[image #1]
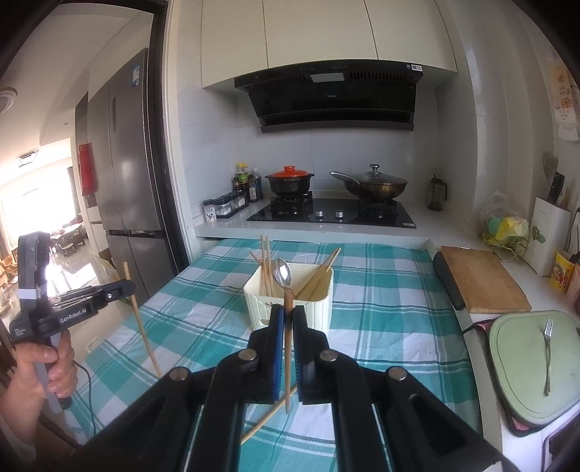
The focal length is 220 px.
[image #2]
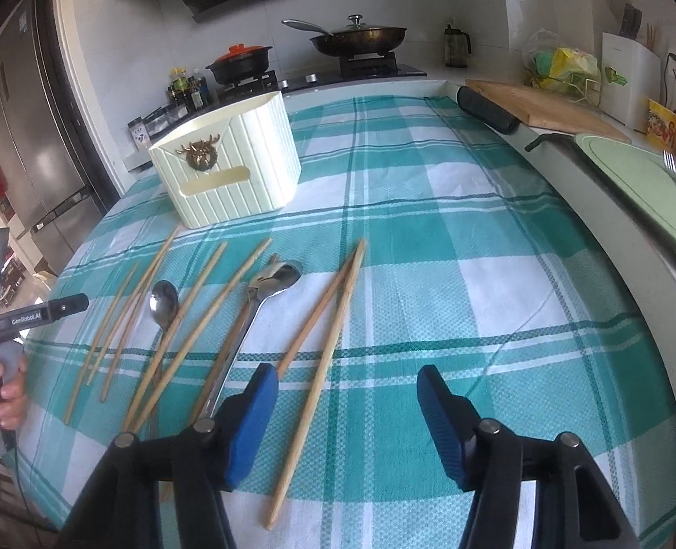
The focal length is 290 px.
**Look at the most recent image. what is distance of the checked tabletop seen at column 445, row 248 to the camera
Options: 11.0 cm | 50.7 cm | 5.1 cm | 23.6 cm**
23.6 cm

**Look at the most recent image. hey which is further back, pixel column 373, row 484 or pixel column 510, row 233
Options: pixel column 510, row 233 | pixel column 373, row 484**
pixel column 510, row 233

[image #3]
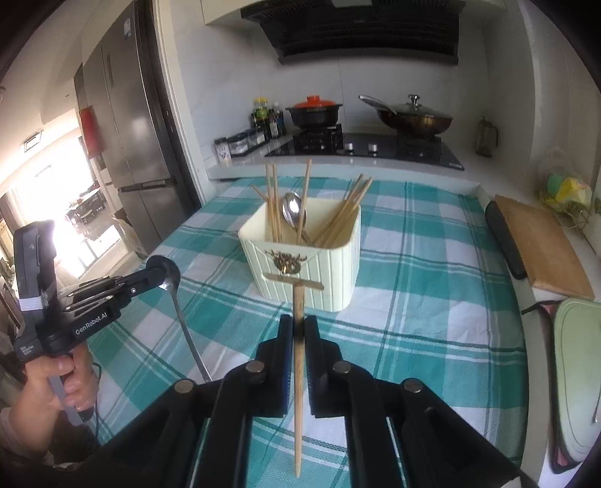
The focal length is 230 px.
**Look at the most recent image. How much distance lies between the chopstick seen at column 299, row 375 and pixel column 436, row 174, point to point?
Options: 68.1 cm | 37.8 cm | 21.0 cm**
68.1 cm

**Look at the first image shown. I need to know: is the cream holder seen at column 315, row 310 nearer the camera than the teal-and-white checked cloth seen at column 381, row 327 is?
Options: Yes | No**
Yes

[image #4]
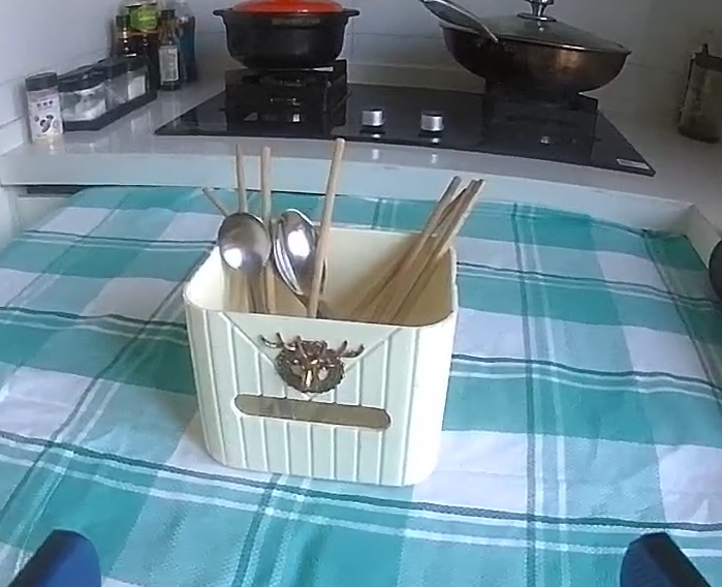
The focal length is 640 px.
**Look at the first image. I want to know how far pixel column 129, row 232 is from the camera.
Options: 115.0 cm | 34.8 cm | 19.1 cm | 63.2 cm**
115.0 cm

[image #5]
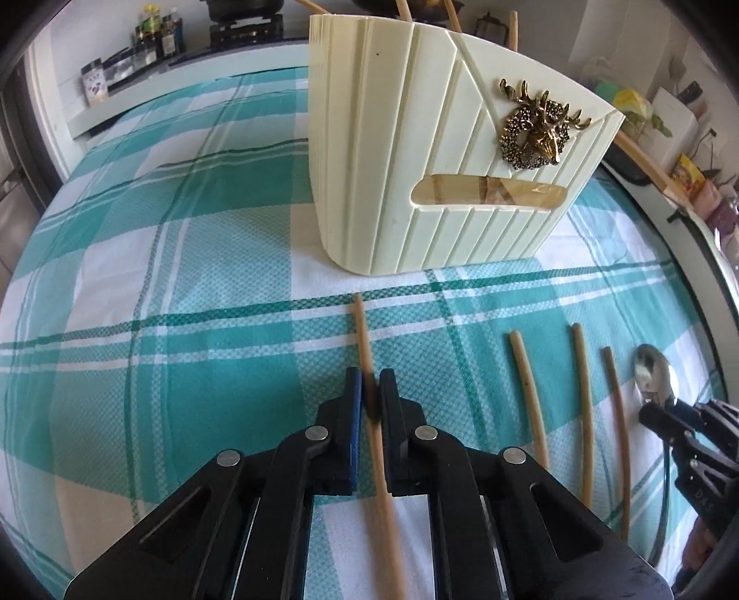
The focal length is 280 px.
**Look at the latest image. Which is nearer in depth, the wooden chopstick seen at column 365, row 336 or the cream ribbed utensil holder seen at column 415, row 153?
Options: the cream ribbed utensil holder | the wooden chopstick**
the cream ribbed utensil holder

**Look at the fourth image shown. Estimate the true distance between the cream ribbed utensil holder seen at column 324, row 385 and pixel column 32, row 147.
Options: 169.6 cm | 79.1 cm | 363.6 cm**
79.1 cm

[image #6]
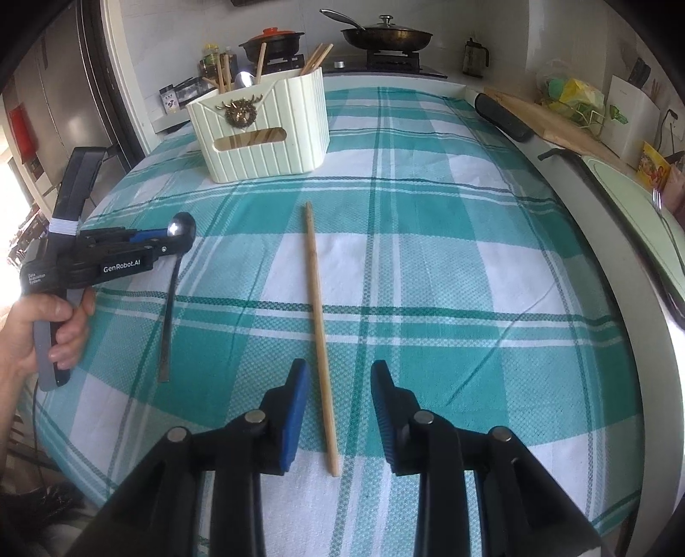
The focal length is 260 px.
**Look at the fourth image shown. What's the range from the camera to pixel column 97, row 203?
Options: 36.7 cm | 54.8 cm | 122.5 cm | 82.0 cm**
82.0 cm

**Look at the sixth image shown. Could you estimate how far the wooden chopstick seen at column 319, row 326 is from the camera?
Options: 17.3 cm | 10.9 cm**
17.3 cm

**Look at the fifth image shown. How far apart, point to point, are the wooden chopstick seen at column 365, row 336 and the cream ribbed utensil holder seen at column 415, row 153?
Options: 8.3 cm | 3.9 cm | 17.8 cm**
8.3 cm

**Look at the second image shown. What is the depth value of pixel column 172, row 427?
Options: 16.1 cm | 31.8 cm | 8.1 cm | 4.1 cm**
16.1 cm

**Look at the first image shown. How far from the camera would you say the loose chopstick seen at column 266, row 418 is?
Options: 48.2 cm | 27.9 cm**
27.9 cm

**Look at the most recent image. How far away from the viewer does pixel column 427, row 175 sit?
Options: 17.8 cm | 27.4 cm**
27.4 cm

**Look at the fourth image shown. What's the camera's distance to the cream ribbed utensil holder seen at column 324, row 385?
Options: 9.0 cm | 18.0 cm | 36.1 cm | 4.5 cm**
36.1 cm

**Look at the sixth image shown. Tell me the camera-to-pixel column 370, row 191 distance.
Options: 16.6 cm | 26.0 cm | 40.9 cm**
26.0 cm

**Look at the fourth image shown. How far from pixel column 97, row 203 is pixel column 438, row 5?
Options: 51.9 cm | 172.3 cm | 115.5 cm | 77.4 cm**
51.9 cm

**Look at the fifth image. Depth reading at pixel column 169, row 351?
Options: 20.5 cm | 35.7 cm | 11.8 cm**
11.8 cm

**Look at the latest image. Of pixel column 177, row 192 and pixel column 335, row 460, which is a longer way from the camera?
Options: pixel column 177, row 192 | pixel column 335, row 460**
pixel column 177, row 192

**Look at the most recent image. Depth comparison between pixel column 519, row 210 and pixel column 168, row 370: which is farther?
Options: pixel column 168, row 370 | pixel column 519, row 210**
pixel column 519, row 210

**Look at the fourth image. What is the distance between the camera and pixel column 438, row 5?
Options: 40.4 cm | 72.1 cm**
72.1 cm

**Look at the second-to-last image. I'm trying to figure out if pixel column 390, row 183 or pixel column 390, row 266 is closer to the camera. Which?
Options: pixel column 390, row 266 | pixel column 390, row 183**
pixel column 390, row 183

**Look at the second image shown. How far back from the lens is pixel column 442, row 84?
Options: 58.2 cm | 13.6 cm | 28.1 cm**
58.2 cm

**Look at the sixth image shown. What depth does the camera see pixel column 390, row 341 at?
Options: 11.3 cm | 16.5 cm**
16.5 cm

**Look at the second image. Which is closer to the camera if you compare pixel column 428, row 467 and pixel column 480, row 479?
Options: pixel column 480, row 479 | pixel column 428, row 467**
pixel column 480, row 479

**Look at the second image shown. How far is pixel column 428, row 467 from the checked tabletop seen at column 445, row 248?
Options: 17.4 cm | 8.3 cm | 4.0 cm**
17.4 cm

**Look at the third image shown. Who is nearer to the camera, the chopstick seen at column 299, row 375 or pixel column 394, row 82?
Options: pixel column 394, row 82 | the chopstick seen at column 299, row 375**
the chopstick seen at column 299, row 375

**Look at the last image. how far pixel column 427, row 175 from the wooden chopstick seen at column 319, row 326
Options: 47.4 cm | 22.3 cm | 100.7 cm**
22.3 cm

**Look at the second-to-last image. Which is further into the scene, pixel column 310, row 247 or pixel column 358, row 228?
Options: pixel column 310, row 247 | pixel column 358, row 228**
pixel column 310, row 247

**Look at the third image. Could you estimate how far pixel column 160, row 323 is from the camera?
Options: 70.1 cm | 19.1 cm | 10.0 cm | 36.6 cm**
36.6 cm

